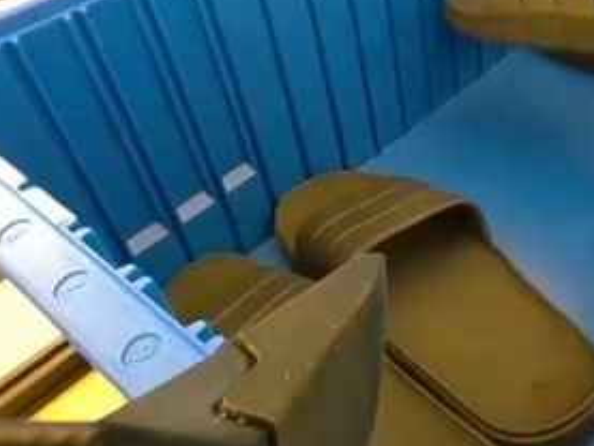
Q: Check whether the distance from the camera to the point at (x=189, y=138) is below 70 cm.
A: yes
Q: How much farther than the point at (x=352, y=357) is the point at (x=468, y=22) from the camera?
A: 35.7 cm
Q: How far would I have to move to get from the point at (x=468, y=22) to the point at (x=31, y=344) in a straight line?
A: 147.8 cm
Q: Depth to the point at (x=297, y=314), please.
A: 8.5 cm
